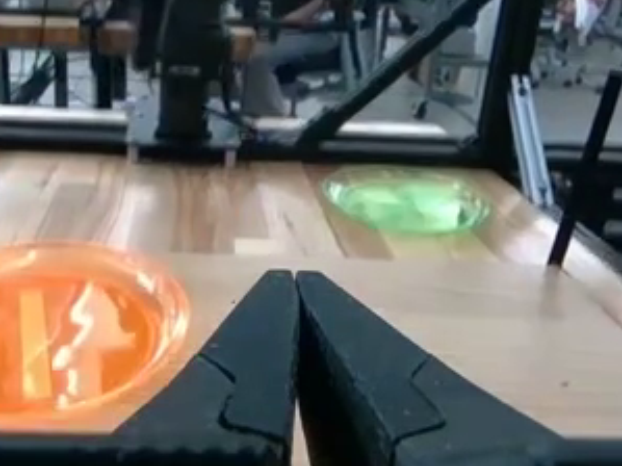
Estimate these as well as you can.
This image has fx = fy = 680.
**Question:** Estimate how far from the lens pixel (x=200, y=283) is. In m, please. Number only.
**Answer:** 0.407

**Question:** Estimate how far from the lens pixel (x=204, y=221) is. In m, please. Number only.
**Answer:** 0.604

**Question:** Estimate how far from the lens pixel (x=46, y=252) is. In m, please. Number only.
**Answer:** 0.418

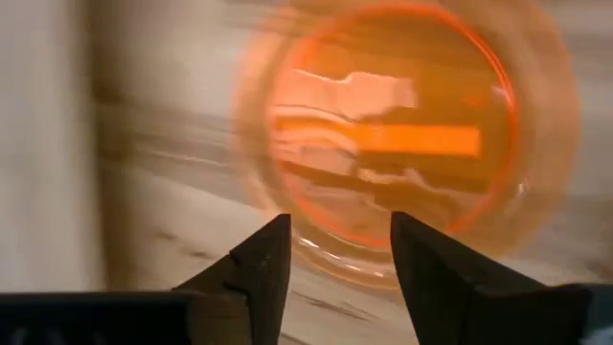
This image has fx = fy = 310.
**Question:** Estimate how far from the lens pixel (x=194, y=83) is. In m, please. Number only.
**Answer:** 0.193

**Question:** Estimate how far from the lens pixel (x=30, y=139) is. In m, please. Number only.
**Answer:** 0.189

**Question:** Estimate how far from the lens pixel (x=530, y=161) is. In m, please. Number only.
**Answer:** 0.140

